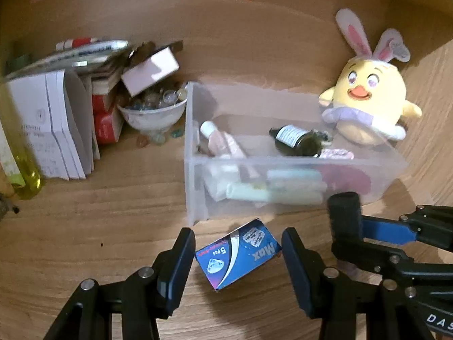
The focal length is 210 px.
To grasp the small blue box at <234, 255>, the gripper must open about 2.6cm.
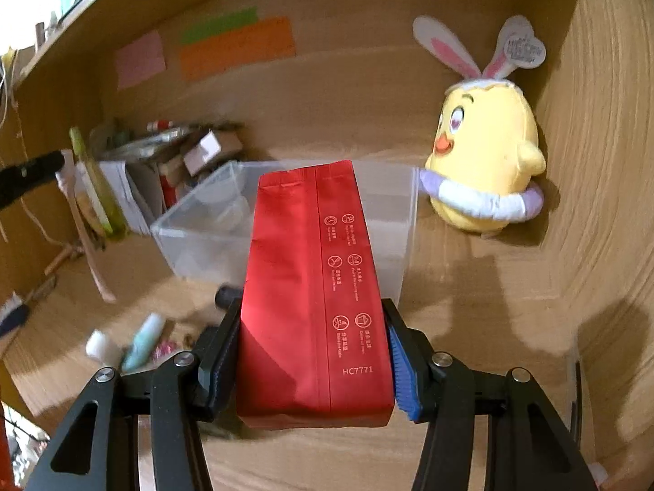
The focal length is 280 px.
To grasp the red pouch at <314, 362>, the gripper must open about 5.2cm.
